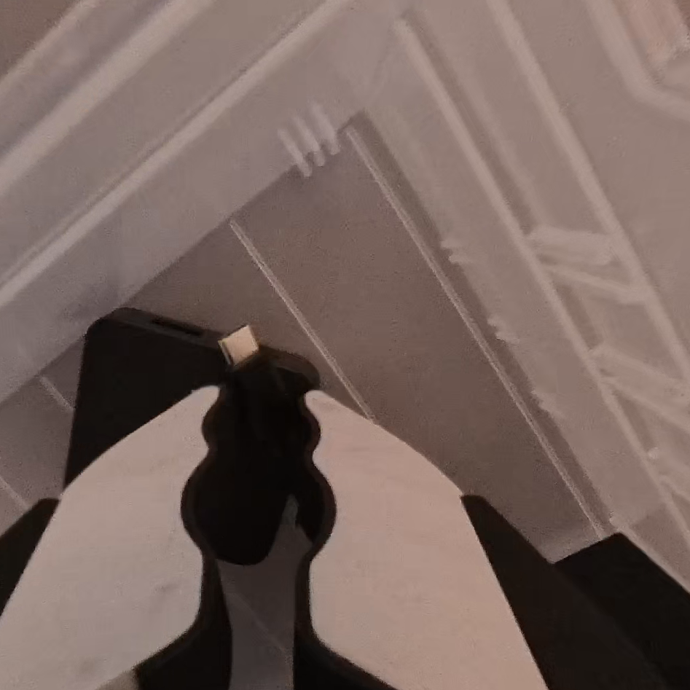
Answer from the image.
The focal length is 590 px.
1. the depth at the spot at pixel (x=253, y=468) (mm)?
148 millimetres
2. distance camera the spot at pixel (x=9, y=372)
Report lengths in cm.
14.4 centimetres
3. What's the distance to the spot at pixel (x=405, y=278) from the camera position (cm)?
15.7 centimetres
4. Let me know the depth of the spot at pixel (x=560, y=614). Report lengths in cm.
7.6 centimetres
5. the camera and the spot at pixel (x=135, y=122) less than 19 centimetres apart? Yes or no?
Yes
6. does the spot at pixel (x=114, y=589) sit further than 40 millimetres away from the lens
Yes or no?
Yes
